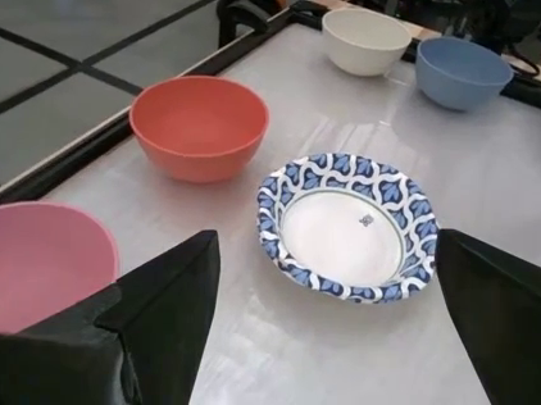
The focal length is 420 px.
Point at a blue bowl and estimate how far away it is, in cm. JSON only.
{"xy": [474, 85], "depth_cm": 61.5}
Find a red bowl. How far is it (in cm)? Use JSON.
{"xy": [199, 115], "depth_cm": 52.3}
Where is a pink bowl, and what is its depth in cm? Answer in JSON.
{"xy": [24, 256], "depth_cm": 34.4}
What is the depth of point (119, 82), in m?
2.283
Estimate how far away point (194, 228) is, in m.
0.431
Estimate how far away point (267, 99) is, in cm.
63.4
